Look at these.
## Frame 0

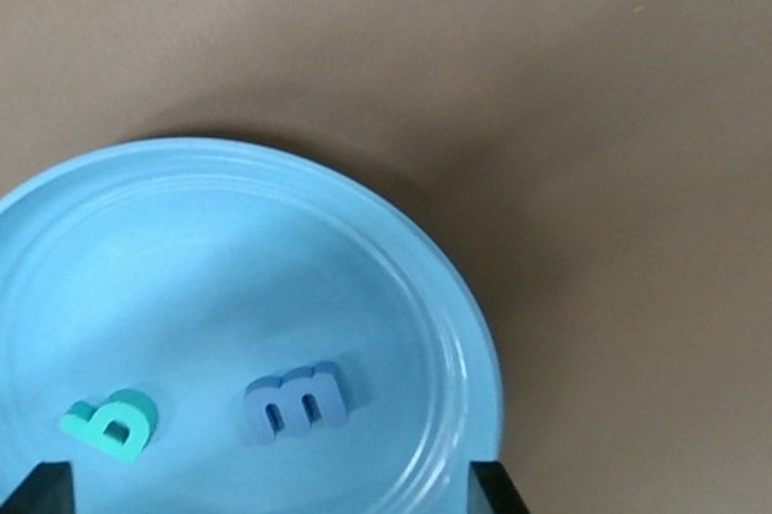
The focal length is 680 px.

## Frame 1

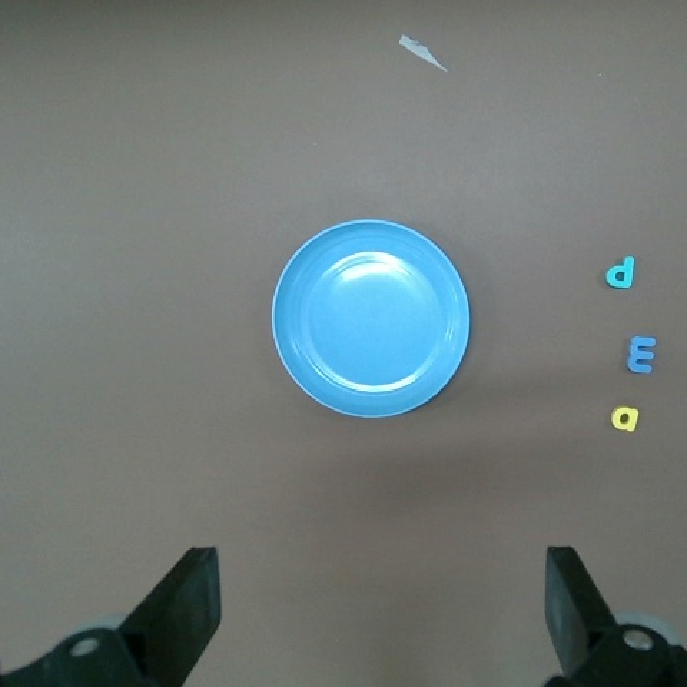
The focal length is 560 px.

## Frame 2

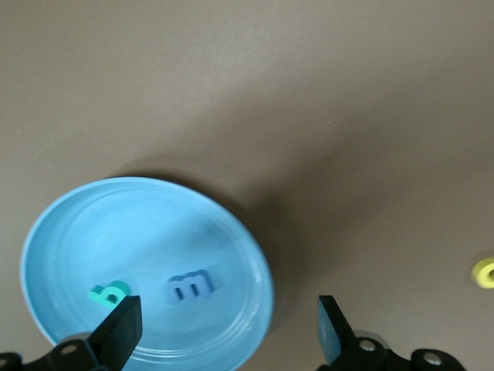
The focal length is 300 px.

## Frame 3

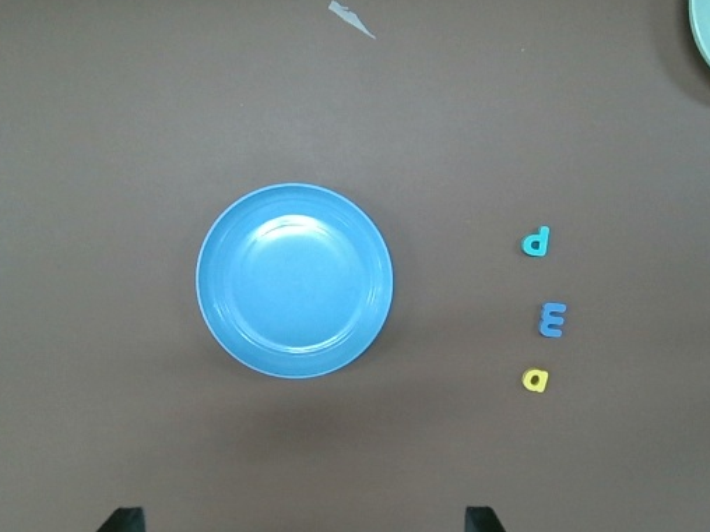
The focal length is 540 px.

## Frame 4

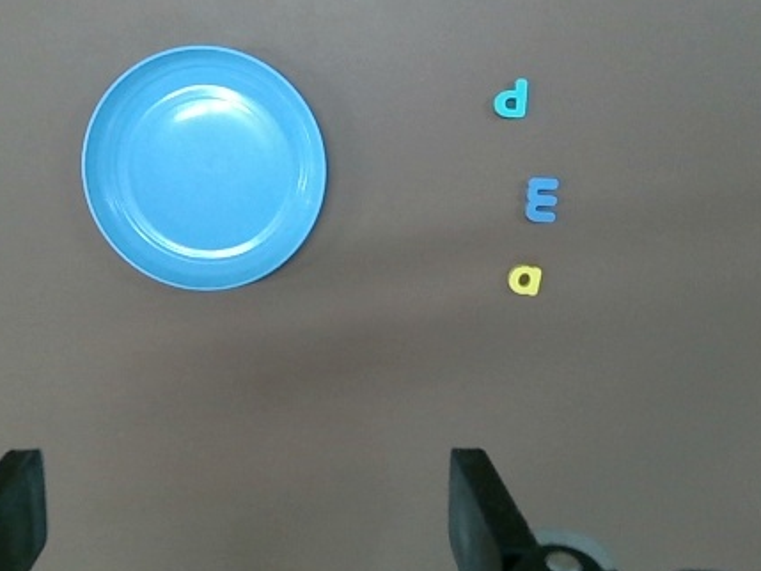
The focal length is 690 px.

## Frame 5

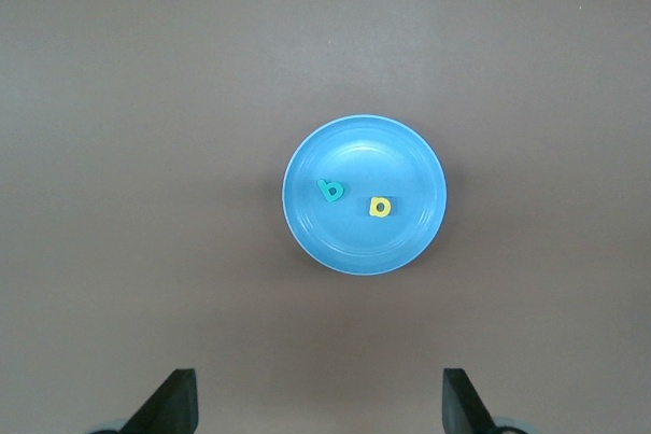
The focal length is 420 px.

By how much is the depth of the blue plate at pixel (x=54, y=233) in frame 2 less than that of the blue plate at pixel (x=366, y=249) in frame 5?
30.6cm
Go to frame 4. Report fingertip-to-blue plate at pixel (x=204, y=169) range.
Around 42.2cm
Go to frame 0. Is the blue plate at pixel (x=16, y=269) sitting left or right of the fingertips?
Left
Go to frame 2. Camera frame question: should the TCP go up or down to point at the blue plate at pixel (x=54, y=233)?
Up
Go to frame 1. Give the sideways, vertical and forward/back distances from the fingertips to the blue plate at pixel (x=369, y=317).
Left: 4.1cm, then up: 6.0cm, then forward: 41.3cm
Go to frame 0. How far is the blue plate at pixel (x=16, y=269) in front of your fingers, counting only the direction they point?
Around 6.8cm
